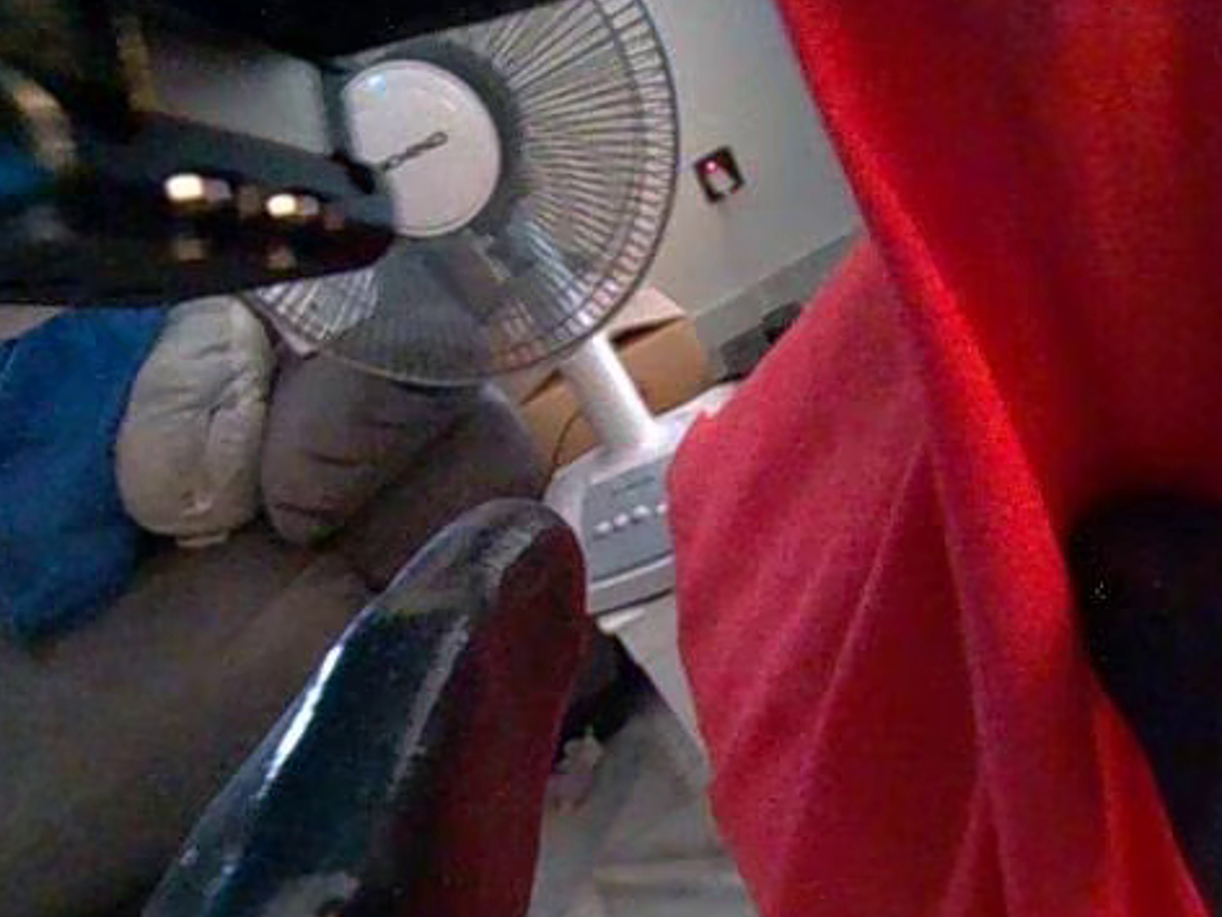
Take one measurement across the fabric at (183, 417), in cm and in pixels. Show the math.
Actual size ≈ 14.1 cm
Edge pixels: (128, 412), (262, 426)
Size in pixels = √((262 − 128)² + (426 − 412)²) = 135 px
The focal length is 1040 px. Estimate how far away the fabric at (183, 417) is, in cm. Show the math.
Depth = focal length × actual size / size in pixels = 1040 × 14.1 / 135 = 108.6 cm
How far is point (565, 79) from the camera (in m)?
0.745
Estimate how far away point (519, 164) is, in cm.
76.3
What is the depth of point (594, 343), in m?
0.958
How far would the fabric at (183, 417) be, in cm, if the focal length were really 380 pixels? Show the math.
Depth = focal length × actual size / size in pixels = 380 × 14.1 / 135 = 39.7 cm
